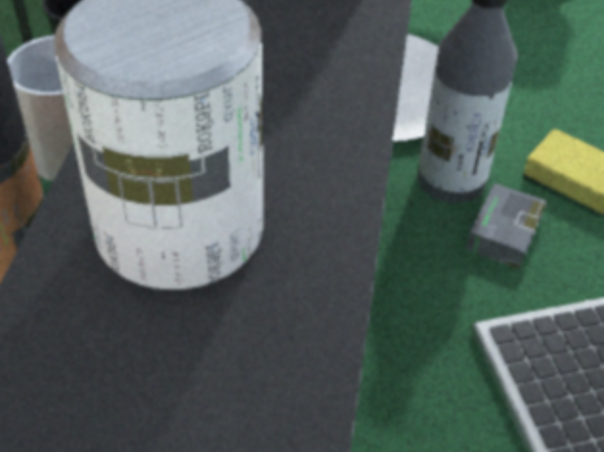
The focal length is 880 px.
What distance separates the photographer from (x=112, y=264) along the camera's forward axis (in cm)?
37.0

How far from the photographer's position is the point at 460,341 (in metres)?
0.725

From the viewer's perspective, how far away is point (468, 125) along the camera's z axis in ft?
2.504

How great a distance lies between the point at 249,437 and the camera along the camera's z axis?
1.069 ft

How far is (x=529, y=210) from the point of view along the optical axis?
79.6 centimetres

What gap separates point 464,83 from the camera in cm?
73.3
